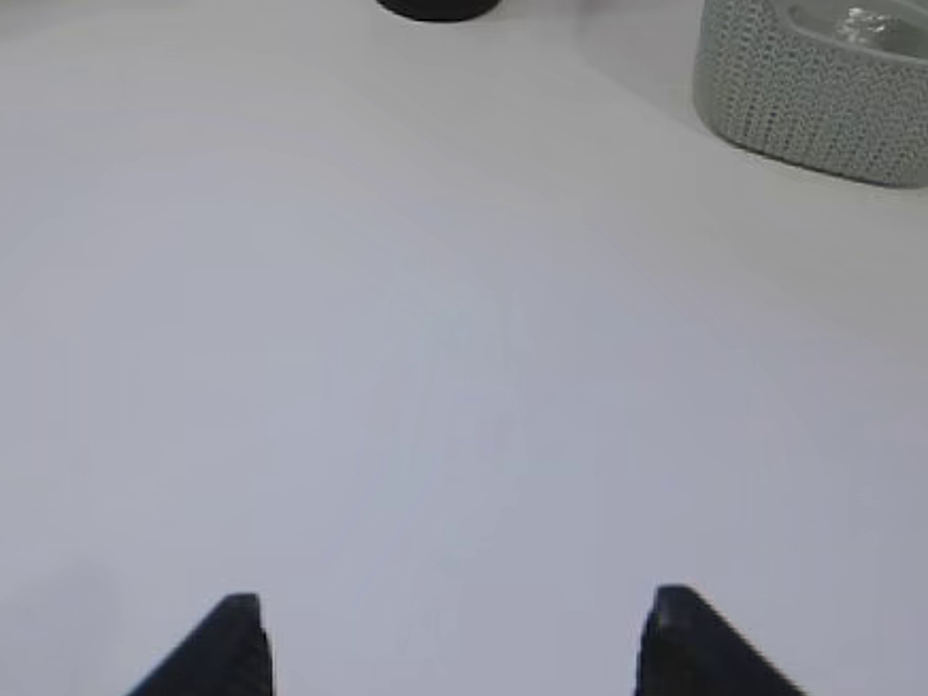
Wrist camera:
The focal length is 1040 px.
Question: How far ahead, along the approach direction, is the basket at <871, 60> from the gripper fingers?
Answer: 369 mm or so.

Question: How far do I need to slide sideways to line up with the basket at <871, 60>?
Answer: Should be 188 mm right.

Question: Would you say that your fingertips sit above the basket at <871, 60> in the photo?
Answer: No.

